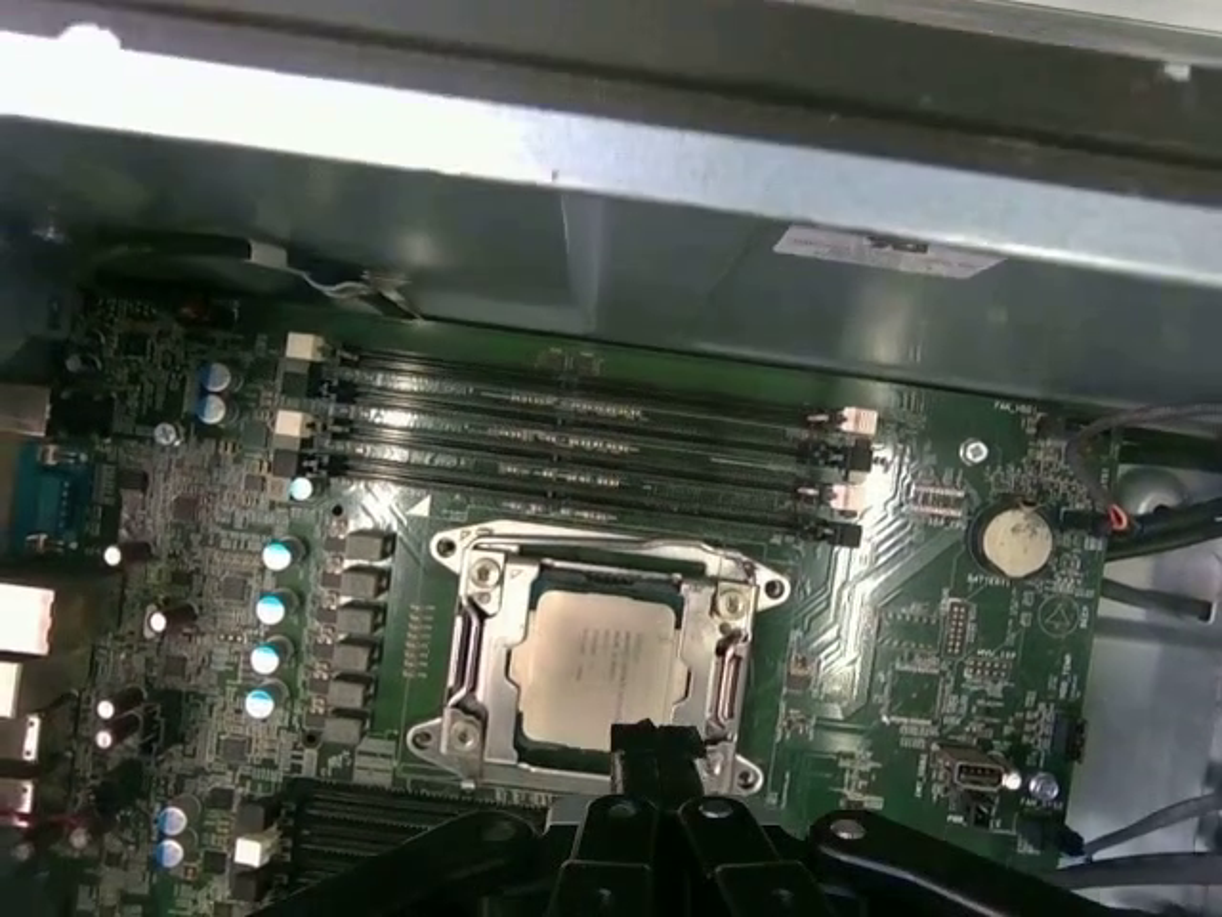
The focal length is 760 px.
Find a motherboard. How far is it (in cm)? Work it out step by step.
Position in the image: (396, 554)
Edges: (42, 603), (1095, 603)
Apparent span = 1095 - 42 = 1053 px
Real span ≈ 29.0 cm
Depth = focal length · real span / apparent span = 760 · 29.0 / 1053 = 20.9 cm
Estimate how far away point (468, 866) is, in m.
0.101
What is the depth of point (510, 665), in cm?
21.4
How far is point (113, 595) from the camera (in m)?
0.215
